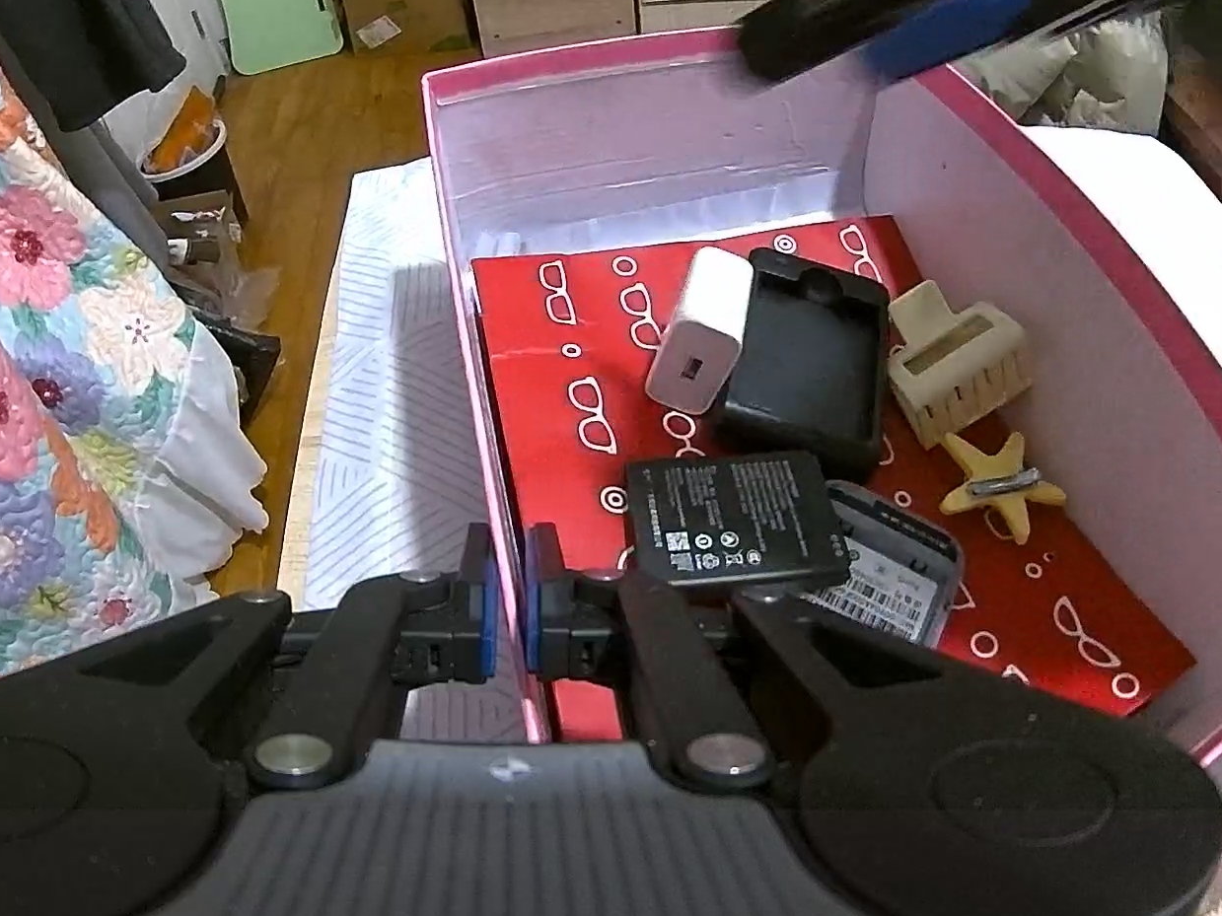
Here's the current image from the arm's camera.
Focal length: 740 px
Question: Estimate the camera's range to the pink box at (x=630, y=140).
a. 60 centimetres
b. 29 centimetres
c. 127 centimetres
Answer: b

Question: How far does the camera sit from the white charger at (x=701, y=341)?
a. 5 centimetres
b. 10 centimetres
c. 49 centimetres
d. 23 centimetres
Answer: d

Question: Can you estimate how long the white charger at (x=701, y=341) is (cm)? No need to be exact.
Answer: 6 centimetres

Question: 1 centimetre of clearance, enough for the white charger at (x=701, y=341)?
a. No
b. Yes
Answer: a

